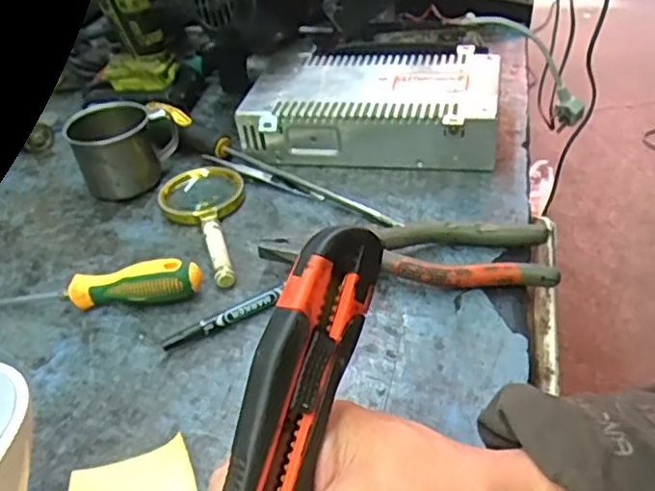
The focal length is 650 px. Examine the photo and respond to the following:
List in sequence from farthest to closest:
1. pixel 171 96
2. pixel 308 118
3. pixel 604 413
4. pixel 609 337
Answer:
pixel 609 337 > pixel 171 96 > pixel 308 118 > pixel 604 413

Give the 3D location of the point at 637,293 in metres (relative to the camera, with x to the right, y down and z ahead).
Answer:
(0.720, 0.111, 1.516)

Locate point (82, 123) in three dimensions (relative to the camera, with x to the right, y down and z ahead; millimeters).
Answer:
(-205, -102, 544)

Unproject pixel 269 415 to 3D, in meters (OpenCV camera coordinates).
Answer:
(-0.021, 0.062, 0.239)

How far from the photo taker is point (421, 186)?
0.52 meters

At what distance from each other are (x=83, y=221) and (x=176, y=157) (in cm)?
10.5

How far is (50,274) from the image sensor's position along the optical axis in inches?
19.07

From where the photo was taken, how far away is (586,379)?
132.2 centimetres

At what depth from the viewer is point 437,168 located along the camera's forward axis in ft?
1.77

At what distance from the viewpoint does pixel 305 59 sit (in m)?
0.62

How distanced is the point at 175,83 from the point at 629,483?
1.822 ft

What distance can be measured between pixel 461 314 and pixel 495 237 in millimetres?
70

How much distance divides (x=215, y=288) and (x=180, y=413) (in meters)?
0.10

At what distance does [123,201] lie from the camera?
1.810 feet

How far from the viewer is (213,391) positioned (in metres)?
0.39

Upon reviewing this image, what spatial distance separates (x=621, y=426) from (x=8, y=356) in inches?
14.16

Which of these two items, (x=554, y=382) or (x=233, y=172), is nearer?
(x=554, y=382)

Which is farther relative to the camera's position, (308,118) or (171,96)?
(171,96)

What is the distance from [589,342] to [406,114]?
3.430 feet

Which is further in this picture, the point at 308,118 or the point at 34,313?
the point at 308,118

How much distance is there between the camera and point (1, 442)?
0.24 m

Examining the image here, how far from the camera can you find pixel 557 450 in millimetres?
248

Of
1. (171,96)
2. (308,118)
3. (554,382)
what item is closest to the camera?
(554,382)
